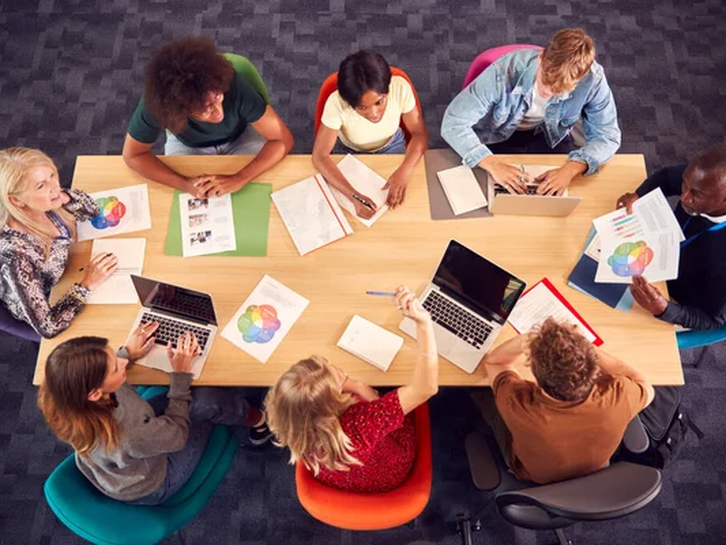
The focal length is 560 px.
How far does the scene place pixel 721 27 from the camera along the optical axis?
11.6 feet

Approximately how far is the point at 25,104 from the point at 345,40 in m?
1.99

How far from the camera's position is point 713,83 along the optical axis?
3390 millimetres

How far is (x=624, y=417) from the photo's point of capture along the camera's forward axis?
5.68ft

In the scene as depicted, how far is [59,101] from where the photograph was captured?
3452 millimetres

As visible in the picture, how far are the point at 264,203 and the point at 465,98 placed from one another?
0.93 meters

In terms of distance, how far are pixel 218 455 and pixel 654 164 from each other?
2.81 meters

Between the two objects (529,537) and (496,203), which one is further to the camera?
(529,537)

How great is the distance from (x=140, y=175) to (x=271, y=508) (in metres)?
1.58

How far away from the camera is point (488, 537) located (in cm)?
251

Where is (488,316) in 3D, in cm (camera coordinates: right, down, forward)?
(44, 16, 198)

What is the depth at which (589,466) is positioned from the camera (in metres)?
1.84

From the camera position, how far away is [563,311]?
199 cm

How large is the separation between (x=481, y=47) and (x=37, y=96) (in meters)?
2.76

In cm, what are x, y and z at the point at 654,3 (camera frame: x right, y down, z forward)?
(189, -174, 361)

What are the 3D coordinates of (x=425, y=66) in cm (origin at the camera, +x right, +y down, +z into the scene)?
(39, -129, 349)

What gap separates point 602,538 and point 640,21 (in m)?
3.08

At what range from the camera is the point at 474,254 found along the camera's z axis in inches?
81.1

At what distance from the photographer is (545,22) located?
3566mm

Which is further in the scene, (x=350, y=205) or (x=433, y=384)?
(x=350, y=205)
